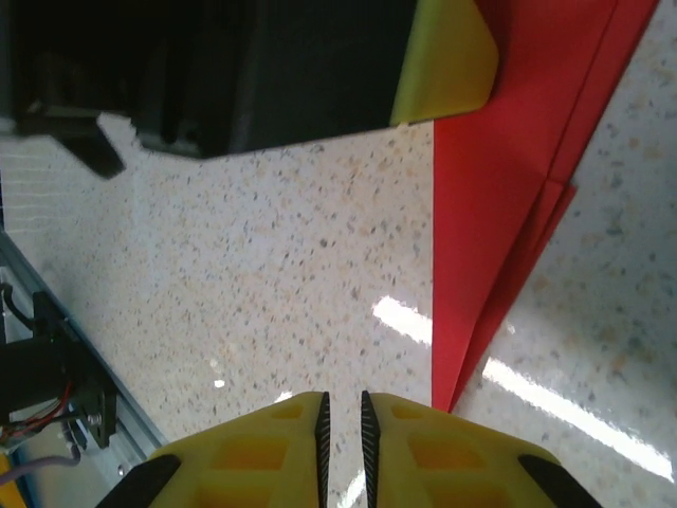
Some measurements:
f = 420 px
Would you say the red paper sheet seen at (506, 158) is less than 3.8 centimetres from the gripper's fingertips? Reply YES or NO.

NO

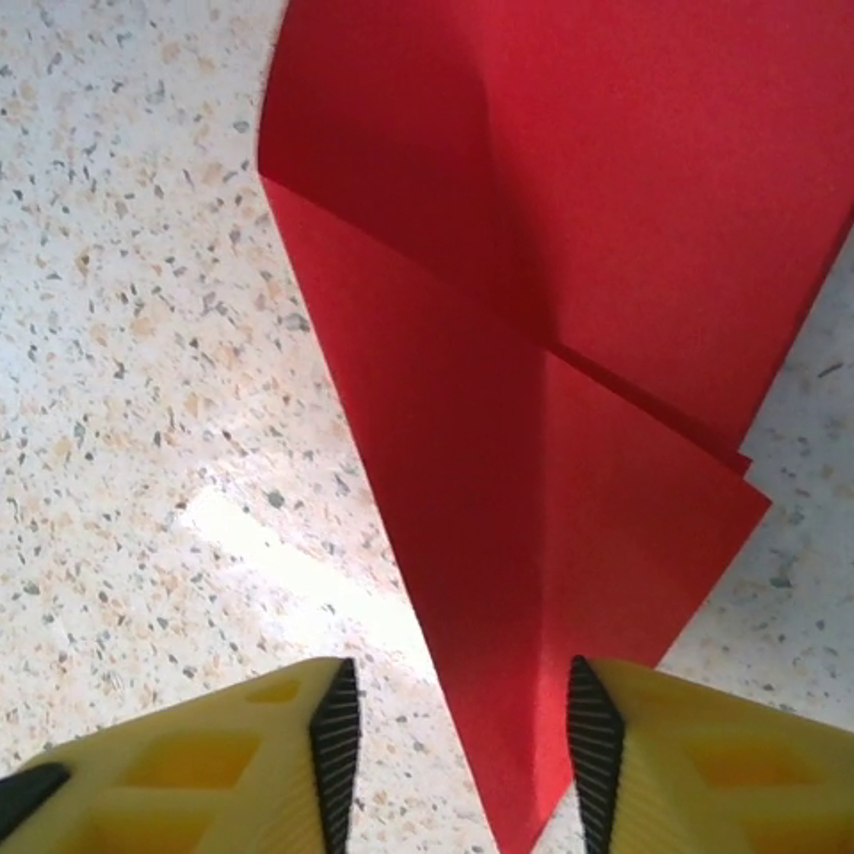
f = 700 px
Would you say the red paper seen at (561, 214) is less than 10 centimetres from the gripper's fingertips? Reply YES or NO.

YES

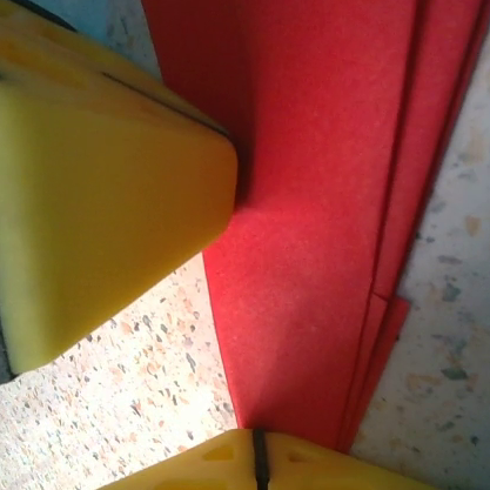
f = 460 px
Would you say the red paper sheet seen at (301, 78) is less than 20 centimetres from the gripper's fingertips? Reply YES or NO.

YES

